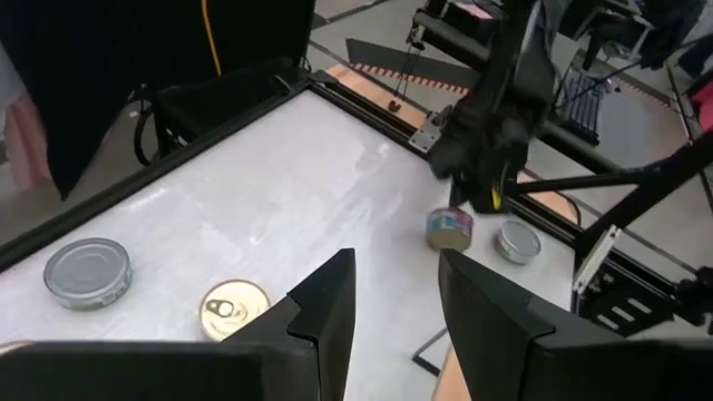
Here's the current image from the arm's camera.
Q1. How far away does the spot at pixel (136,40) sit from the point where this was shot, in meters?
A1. 1.70

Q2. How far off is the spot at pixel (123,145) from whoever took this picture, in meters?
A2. 1.62

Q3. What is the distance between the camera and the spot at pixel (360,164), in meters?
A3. 0.76

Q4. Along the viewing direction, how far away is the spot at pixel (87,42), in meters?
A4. 1.33

